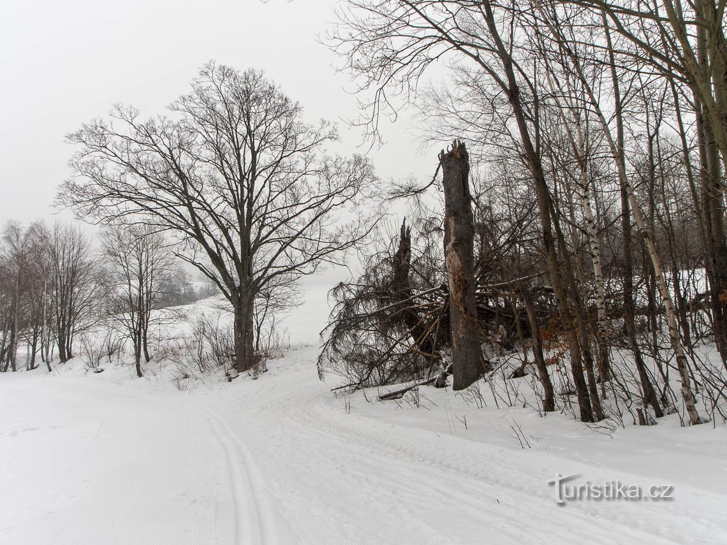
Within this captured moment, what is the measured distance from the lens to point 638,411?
176 inches

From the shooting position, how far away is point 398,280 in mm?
10334

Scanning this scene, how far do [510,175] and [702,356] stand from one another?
19.9 ft

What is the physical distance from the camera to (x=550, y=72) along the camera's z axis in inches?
228

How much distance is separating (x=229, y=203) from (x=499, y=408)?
15.1 meters

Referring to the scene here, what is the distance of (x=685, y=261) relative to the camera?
663 cm

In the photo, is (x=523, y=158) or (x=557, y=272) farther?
(x=523, y=158)

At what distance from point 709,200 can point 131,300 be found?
87.6ft

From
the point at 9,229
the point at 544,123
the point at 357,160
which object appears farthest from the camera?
the point at 9,229

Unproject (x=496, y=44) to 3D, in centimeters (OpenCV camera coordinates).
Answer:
(170, -292, 513)

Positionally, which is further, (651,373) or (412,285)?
(412,285)

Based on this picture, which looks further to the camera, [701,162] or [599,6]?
[701,162]

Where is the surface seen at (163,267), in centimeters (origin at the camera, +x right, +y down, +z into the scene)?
(-1328, -33, 2625)

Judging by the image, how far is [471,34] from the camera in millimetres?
4924

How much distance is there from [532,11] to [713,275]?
216 inches

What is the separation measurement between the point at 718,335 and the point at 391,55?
582cm

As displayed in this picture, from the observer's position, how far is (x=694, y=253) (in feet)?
28.7

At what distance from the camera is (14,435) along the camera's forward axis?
8.39m

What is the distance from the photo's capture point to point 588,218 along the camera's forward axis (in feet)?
19.0

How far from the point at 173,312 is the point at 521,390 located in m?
25.2

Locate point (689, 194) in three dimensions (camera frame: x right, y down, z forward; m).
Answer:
(7.52, -1.81, 9.33)

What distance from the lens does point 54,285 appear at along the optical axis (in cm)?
3234

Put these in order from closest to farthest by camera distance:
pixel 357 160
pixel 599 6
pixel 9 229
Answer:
1. pixel 599 6
2. pixel 357 160
3. pixel 9 229
